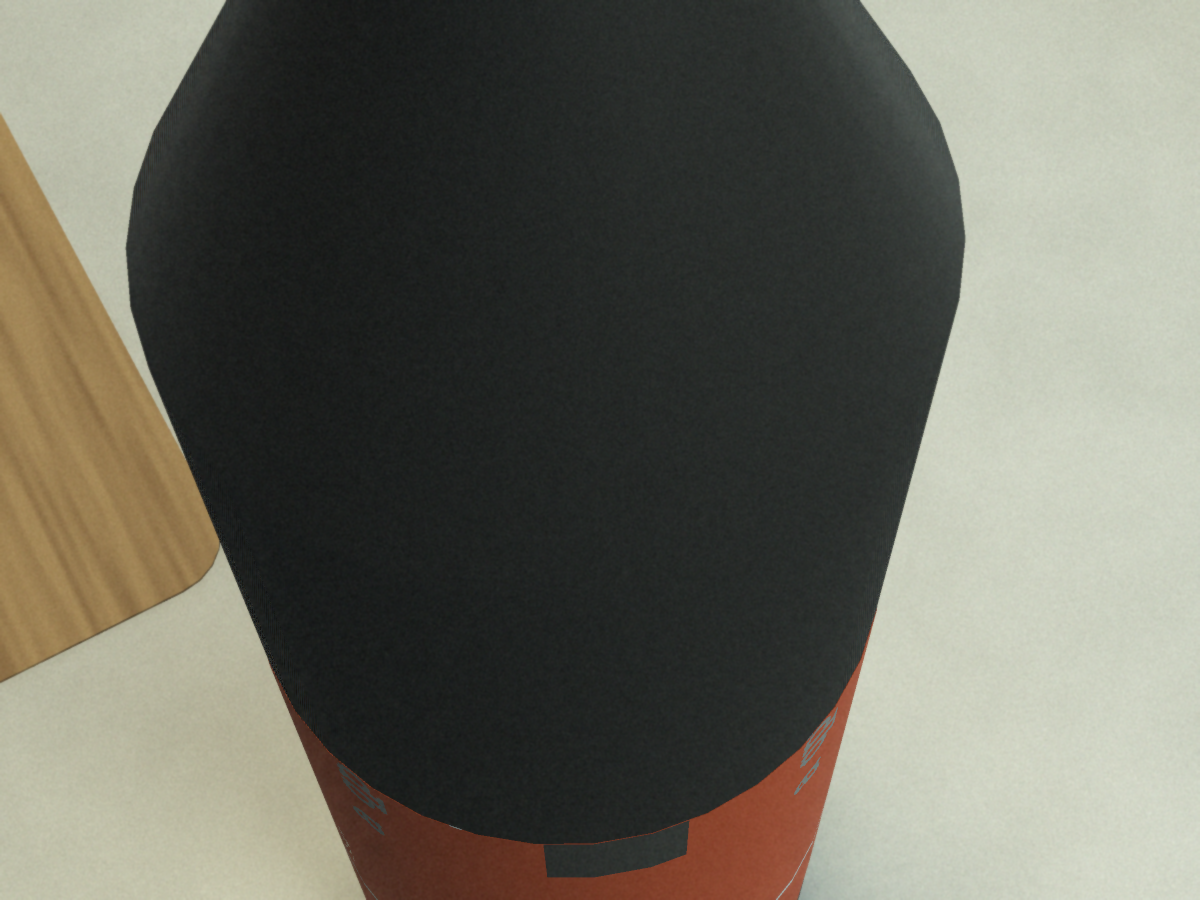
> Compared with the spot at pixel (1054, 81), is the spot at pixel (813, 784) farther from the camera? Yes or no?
No.
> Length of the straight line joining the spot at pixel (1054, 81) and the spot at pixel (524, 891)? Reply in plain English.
Between the spot at pixel (1054, 81) and the spot at pixel (524, 891), the distance is 31.0 centimeters.
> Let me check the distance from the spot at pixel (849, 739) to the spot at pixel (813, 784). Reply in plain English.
The segment joining the spot at pixel (849, 739) and the spot at pixel (813, 784) has a length of 13.8 centimeters.
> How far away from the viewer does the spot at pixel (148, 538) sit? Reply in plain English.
The spot at pixel (148, 538) appears at a camera distance of 44.9 centimeters.
